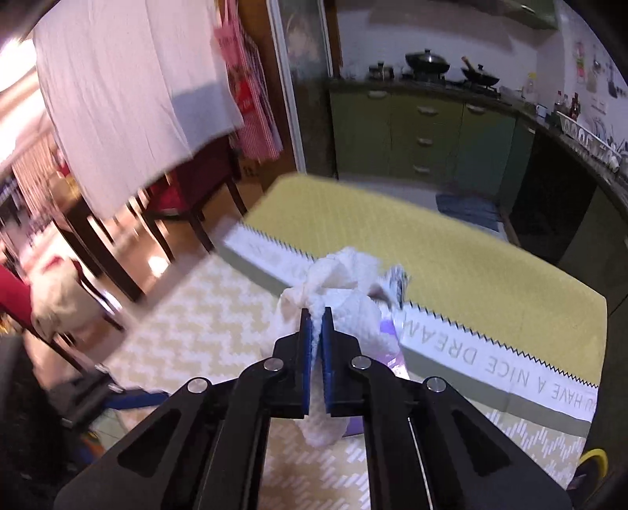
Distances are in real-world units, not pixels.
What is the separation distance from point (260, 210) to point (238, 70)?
905mm

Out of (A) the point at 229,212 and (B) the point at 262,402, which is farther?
(A) the point at 229,212

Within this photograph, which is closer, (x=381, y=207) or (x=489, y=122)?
(x=381, y=207)

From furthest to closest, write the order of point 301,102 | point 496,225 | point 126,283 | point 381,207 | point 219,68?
point 496,225 → point 126,283 → point 301,102 → point 219,68 → point 381,207

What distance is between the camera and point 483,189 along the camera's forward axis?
4.518 feet

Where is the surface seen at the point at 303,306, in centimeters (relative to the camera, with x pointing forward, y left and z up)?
(13.0, 0.4, -2.6)

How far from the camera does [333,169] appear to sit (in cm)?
171.9

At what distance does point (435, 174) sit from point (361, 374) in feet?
5.739

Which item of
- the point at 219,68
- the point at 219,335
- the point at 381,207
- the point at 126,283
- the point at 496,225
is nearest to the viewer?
the point at 219,335

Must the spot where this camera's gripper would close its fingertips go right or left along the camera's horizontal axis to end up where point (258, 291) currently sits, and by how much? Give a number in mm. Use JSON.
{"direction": "left", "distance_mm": 65}

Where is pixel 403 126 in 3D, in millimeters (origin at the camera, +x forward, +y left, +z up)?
(1309, -589, 849)

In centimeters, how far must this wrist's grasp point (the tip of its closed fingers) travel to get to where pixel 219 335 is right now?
16.9

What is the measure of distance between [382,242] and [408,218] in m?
0.057

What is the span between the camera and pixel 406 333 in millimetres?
226

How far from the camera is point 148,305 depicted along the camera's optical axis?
1.234m

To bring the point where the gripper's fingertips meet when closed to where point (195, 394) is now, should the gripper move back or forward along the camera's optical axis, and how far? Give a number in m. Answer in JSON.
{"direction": "back", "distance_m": 0.068}

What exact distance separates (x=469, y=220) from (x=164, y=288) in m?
2.023

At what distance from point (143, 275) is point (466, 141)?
237.4 centimetres

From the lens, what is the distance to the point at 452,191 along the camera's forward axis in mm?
1502

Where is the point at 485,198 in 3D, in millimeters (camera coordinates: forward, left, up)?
(1414, -1290, 448)

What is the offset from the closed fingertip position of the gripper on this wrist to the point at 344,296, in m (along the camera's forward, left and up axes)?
(0.005, -0.018, 0.015)

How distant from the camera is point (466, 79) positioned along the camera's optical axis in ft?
3.740

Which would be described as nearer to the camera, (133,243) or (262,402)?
(262,402)

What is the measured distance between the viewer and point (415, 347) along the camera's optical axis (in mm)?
213

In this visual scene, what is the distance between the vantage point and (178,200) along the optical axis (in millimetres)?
1078

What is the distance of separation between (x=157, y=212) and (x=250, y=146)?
0.612 metres

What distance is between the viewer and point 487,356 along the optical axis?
0.186 meters
